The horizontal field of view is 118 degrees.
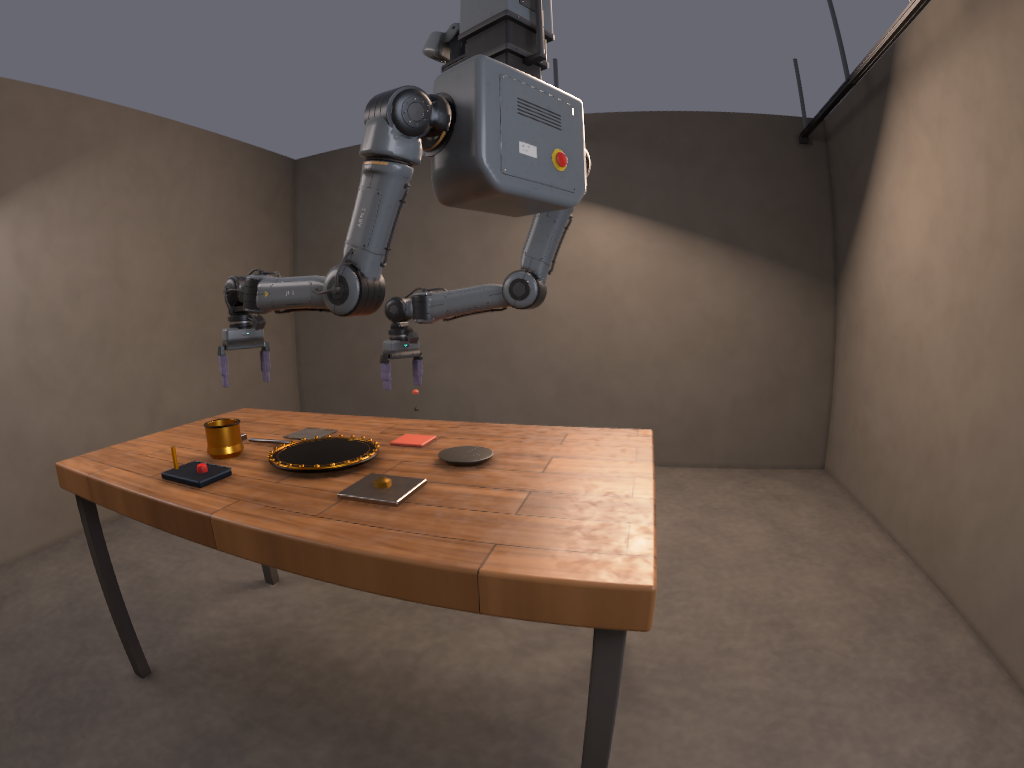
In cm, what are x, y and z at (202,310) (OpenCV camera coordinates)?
(-222.8, -52.9, 309.0)

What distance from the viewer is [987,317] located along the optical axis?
1.29 meters

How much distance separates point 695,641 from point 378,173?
1717 millimetres

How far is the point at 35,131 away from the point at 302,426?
245.1 centimetres

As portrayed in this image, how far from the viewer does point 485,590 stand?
0.67m

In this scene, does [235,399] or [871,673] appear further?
[235,399]

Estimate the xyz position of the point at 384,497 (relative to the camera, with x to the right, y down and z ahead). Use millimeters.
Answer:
(-244, 218, 918)

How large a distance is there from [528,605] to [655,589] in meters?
0.18

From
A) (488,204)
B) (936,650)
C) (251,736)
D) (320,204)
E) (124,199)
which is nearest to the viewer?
(488,204)

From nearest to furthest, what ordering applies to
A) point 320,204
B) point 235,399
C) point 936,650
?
point 936,650 < point 235,399 < point 320,204

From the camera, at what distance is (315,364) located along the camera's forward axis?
4.15 meters

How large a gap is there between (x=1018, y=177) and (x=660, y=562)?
2206mm

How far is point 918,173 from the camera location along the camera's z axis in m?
1.69

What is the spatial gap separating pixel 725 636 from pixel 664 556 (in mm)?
662

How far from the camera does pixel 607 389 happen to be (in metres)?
3.53

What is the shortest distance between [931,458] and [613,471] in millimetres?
1828

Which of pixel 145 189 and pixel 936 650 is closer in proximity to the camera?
pixel 936 650

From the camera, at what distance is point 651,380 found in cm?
343.5

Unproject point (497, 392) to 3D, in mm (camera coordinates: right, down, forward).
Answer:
(-109, 64, 3747)

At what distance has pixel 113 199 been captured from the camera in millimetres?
2225

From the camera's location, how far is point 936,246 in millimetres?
1638

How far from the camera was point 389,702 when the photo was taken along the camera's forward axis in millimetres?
1271

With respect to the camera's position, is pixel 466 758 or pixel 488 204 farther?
pixel 466 758
